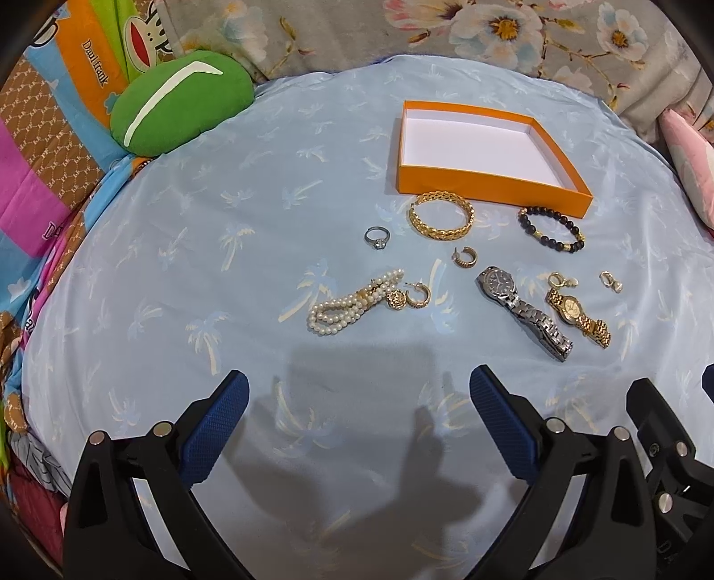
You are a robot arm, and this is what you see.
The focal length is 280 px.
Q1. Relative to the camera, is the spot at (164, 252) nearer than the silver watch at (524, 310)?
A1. No.

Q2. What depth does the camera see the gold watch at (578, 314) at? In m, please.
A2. 0.157 meters.

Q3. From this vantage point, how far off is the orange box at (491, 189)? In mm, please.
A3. 225 millimeters.

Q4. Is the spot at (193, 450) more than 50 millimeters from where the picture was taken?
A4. Yes.

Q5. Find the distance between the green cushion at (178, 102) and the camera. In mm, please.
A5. 393 millimeters.

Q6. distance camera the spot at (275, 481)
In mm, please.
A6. 127 millimeters.

